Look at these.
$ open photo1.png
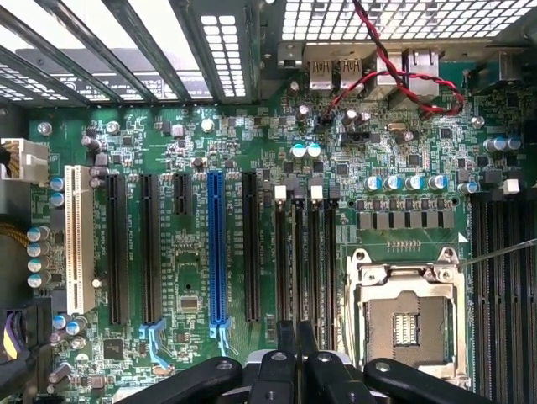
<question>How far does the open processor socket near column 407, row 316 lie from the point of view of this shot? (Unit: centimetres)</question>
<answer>Its depth is about 20.4 centimeters.</answer>
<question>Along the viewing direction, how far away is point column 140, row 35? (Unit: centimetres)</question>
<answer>About 12.3 centimeters from the camera.</answer>
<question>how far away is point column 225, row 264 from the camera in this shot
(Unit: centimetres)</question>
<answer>That's 20.2 centimeters.</answer>
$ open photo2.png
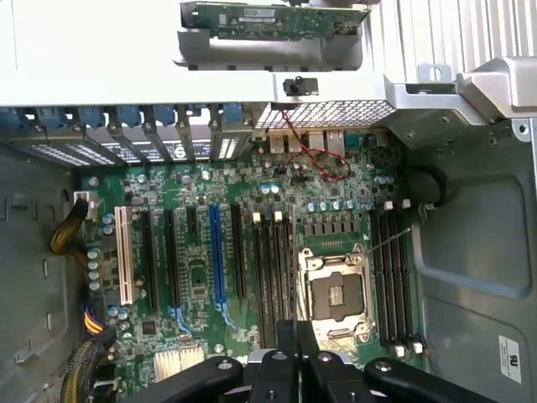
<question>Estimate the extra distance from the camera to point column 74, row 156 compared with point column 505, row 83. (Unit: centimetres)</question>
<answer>It's 4.1 centimeters farther away.</answer>
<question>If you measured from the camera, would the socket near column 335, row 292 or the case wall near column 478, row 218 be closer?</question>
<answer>the case wall</answer>
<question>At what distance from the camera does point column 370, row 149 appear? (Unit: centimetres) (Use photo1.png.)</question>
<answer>That's 20.6 centimeters.</answer>
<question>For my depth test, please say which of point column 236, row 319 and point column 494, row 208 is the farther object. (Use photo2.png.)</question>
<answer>The farther one is point column 236, row 319.</answer>
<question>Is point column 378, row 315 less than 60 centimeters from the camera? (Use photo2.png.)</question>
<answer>Yes</answer>
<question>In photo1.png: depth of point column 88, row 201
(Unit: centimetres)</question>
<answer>Its depth is about 19.6 centimeters.</answer>
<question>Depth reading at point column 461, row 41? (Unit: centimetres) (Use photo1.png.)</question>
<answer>About 17.2 centimeters from the camera.</answer>
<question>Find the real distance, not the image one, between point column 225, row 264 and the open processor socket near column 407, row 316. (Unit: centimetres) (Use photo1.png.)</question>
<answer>roughly 11.7 centimeters</answer>
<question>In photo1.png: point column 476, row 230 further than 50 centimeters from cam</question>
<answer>No</answer>
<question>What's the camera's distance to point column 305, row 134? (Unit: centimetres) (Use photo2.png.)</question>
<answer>Somewhere near 31.6 centimeters.</answer>
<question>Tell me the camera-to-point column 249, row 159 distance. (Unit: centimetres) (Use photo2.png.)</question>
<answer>Approximately 32.5 centimeters.</answer>
